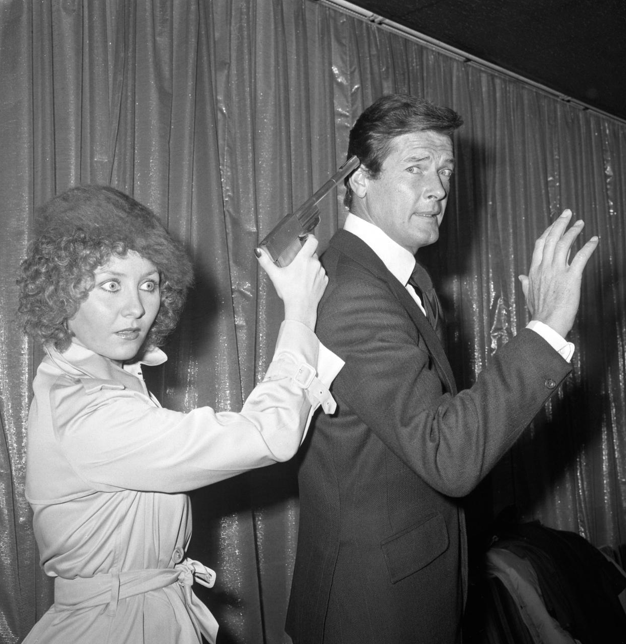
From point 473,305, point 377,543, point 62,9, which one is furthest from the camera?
point 473,305

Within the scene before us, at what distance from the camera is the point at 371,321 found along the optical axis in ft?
3.31

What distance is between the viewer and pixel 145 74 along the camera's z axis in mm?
1726

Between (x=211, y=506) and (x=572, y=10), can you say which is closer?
(x=211, y=506)

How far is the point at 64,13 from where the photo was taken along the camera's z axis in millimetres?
1603

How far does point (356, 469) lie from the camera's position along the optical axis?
3.46 ft

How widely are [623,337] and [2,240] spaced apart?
2.91 meters

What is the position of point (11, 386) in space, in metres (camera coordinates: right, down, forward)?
(-0.71, 0.15, 1.49)

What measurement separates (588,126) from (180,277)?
9.04 feet

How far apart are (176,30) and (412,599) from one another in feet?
5.17

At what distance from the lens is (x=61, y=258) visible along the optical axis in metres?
0.92

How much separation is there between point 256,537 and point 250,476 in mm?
191

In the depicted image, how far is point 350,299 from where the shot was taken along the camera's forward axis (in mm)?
1032

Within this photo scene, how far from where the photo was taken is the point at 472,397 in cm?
96

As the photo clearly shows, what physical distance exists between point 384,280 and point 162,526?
542 millimetres

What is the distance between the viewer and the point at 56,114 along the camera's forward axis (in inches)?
62.1

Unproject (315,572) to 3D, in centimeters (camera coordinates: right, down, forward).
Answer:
(0, 44, 111)

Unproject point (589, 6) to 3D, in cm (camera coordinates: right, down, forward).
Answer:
(94, -107, 216)

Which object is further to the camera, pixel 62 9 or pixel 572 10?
pixel 572 10

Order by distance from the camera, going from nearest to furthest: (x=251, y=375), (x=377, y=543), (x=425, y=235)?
1. (x=377, y=543)
2. (x=425, y=235)
3. (x=251, y=375)

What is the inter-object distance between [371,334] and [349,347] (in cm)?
4

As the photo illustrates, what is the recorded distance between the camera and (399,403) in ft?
3.17

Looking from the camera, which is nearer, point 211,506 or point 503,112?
point 211,506
